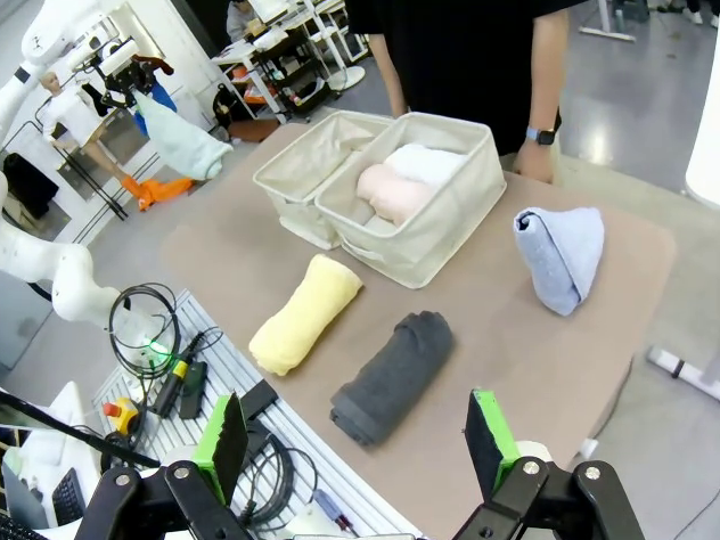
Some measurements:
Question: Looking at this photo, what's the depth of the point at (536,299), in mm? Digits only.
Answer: 589

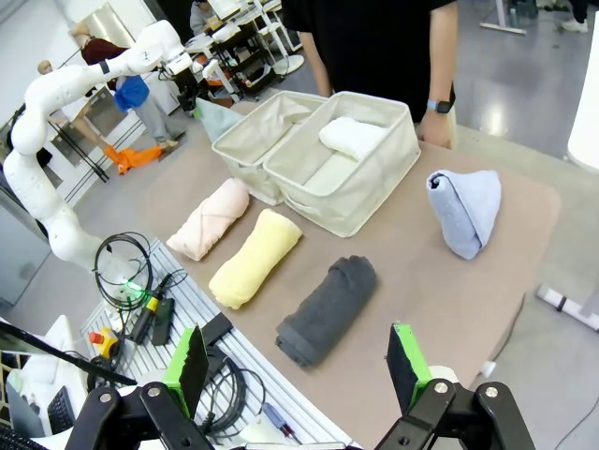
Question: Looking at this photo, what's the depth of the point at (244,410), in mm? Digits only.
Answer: 703

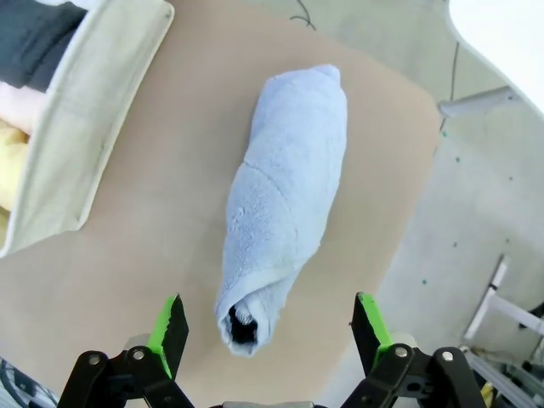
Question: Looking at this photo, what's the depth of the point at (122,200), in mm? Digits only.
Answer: 309

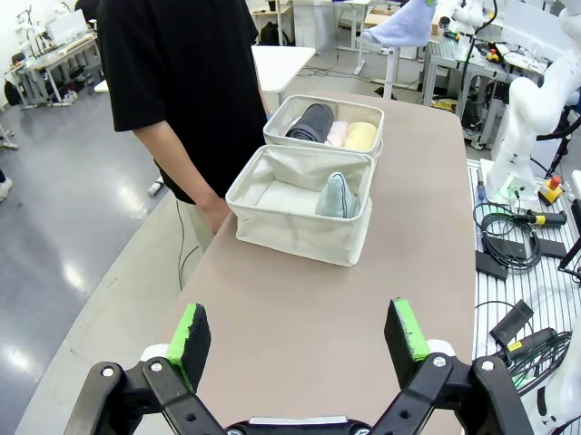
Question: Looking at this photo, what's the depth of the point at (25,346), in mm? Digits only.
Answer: 1419

